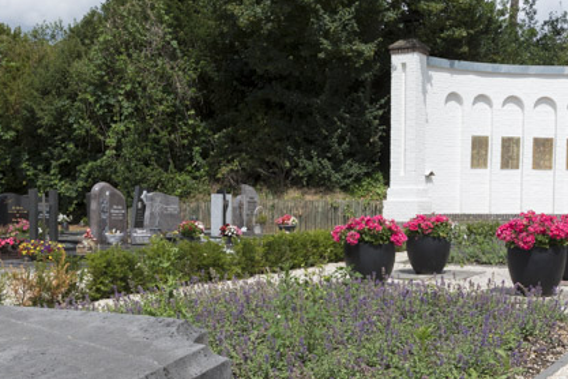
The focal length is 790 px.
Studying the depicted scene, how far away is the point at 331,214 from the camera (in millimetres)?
22012

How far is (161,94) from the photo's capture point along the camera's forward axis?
27141mm

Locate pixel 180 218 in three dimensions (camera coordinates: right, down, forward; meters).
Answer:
(-2.63, 0.77, 20.25)

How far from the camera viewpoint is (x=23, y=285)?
9016 mm

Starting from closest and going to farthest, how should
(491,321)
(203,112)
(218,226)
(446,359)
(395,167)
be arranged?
1. (446,359)
2. (491,321)
3. (218,226)
4. (395,167)
5. (203,112)

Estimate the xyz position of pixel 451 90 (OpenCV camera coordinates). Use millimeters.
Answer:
(5187, -3005, 24787)

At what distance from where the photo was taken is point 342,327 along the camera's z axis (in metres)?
6.67

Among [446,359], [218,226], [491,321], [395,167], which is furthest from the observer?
[395,167]

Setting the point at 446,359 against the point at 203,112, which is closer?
the point at 446,359

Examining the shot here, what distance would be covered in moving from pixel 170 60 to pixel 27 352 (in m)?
24.4

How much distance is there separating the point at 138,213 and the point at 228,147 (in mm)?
5920

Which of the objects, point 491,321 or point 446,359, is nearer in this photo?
point 446,359

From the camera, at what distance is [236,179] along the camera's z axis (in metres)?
26.6

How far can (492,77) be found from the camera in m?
25.1

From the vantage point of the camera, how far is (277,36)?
81.4ft

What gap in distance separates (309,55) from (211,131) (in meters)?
4.76

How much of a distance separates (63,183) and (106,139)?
264 centimetres

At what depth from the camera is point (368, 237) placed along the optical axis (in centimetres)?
1124

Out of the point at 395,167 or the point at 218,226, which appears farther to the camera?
the point at 395,167

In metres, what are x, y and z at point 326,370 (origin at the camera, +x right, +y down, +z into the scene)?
(0.31, 1.33, 5.69)

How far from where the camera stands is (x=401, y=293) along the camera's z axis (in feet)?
27.6

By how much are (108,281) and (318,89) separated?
657 inches

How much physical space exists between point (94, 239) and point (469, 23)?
14.8m
